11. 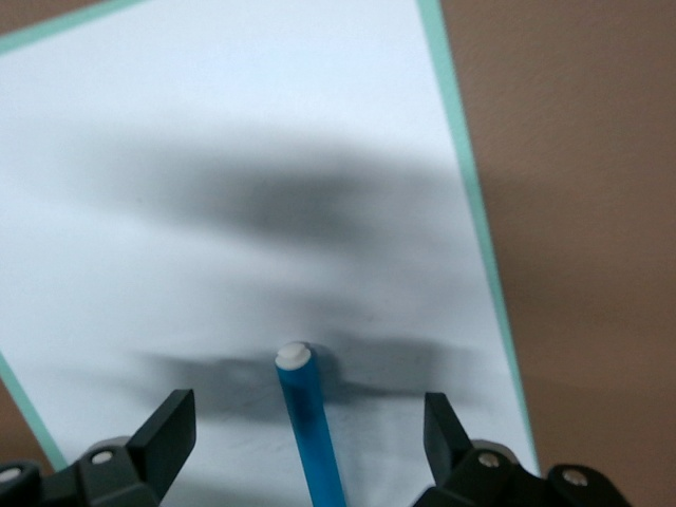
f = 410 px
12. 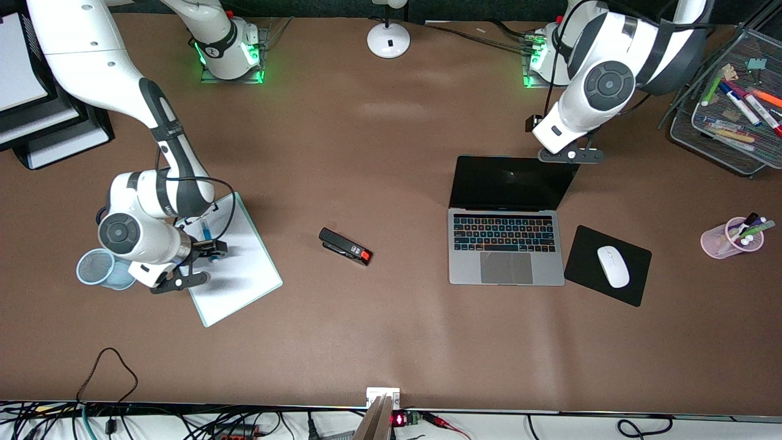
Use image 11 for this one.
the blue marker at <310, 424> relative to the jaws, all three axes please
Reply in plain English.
Shift 0.002 m to the left, 0.014 m down and 0.009 m forward.
